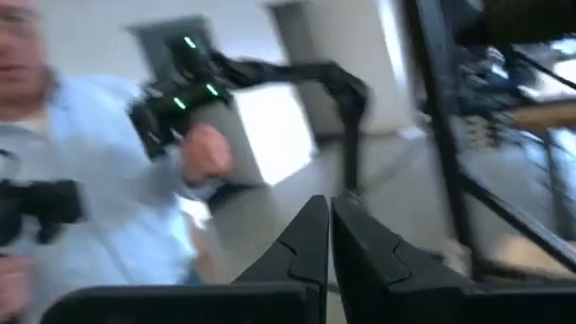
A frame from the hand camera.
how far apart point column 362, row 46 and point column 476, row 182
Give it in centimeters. 342.7 cm
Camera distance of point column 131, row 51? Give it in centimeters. 285.0 cm
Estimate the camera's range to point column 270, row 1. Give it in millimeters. 3660 mm
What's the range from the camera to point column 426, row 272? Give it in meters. 0.061 m
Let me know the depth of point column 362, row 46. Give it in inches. 144.5 in
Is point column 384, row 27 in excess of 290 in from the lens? no
